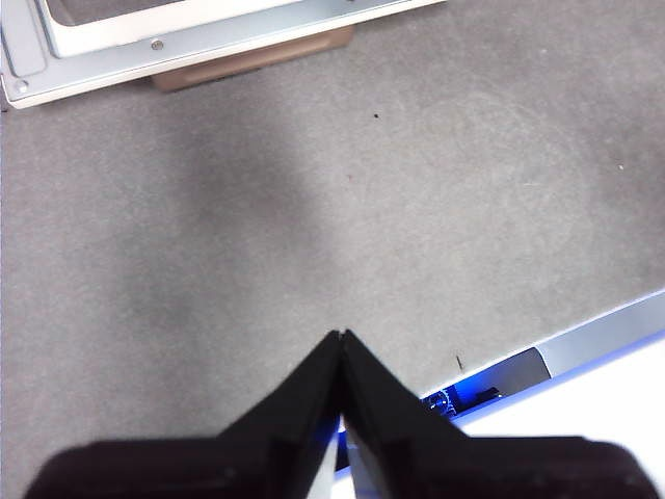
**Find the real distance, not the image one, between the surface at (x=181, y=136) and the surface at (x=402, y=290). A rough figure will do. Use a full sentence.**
As the crow flies, the surface at (x=181, y=136) to the surface at (x=402, y=290) is 177 millimetres.

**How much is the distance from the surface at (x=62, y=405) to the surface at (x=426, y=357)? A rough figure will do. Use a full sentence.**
The Euclidean distance from the surface at (x=62, y=405) to the surface at (x=426, y=357) measures 216 millimetres.

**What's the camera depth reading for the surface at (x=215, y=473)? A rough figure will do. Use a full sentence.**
In camera coordinates, the surface at (x=215, y=473) has a depth of 53 millimetres.

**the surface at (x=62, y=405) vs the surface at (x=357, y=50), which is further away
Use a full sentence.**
Of the pair the surface at (x=62, y=405) and the surface at (x=357, y=50), the one farther out is the surface at (x=357, y=50).

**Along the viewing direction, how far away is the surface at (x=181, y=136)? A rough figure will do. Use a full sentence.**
The distance from the camera to the surface at (x=181, y=136) is 311 millimetres.

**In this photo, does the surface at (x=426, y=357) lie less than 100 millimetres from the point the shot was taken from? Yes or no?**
No

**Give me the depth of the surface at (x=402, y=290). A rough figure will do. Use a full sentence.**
The surface at (x=402, y=290) sits 309 millimetres from the camera.

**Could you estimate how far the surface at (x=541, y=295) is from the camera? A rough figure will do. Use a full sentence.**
The estimated depth of the surface at (x=541, y=295) from the camera is 320 millimetres.

